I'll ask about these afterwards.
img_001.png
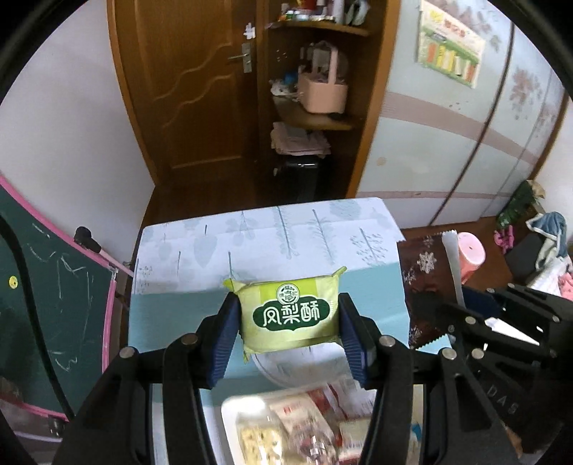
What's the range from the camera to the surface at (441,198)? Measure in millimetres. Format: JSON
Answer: {"estimate_mm": 1154}
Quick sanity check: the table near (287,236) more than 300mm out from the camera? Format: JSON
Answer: {"estimate": true}
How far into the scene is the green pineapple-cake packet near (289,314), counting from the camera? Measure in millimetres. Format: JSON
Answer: {"estimate_mm": 104}
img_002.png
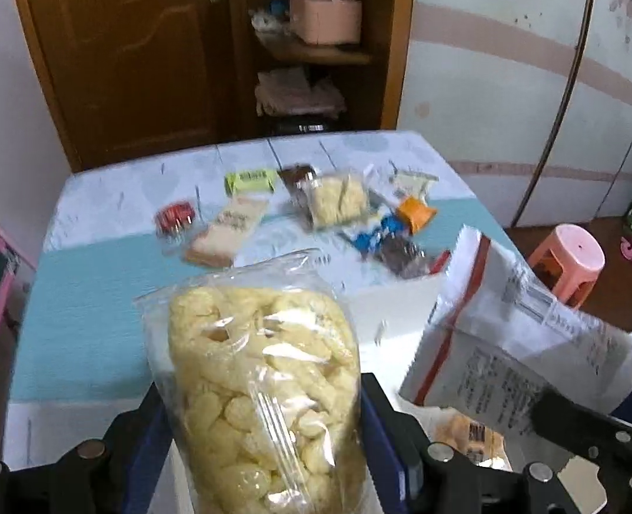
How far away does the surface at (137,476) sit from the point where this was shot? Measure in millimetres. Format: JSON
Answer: {"estimate_mm": 61}
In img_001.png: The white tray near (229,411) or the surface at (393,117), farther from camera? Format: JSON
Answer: {"estimate": "surface at (393,117)"}
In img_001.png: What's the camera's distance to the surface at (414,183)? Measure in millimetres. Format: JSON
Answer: {"estimate_mm": 1021}
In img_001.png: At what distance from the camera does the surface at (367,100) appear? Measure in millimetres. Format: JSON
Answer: {"estimate_mm": 635}
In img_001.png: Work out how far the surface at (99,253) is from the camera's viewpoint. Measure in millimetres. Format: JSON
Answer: {"estimate_mm": 500}
